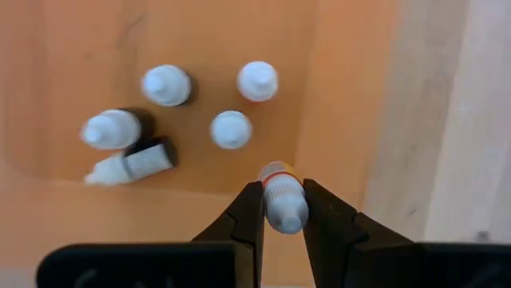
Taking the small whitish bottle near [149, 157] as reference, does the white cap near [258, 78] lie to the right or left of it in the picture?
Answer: right
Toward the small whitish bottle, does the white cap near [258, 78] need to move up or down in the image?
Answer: down
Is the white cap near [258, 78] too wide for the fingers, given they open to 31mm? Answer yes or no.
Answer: no
